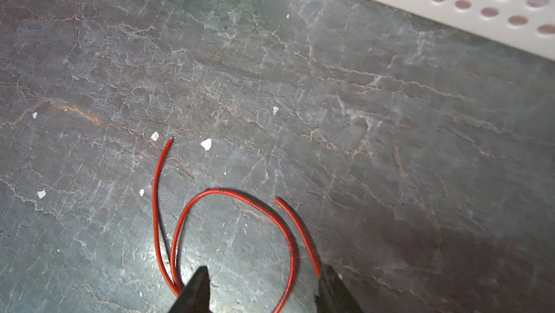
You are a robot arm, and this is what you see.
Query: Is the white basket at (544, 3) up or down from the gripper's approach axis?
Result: up
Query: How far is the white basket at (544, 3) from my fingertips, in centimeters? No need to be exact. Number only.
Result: 19
